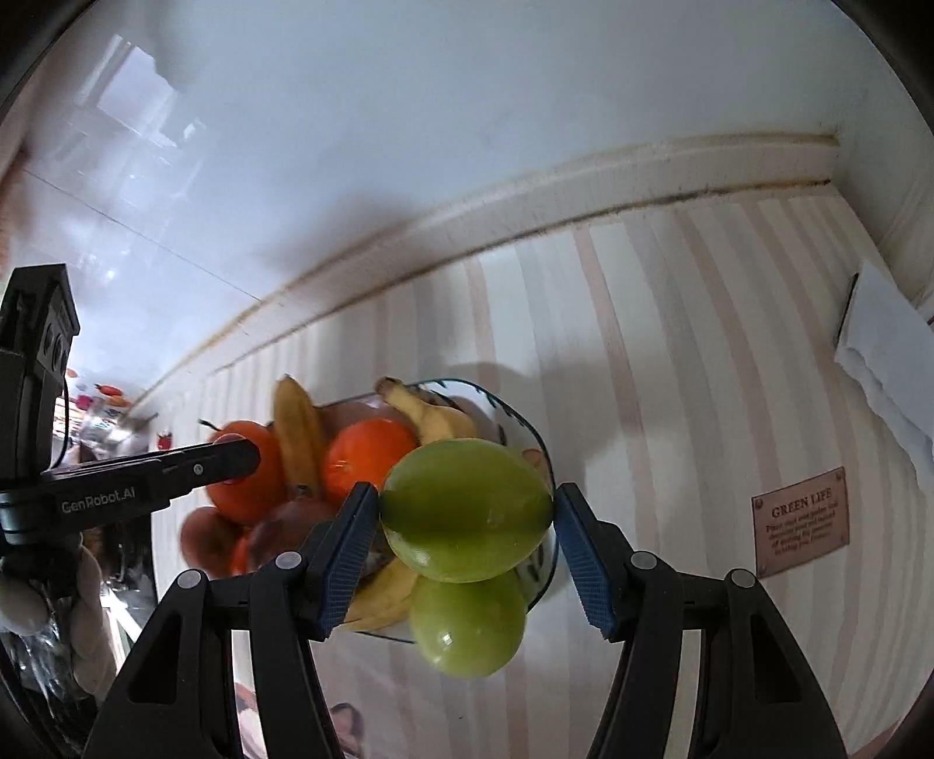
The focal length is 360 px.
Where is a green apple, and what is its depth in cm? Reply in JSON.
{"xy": [465, 509], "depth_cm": 10.1}
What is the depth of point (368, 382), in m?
0.272
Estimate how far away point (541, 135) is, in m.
0.176
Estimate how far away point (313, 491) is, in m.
0.212
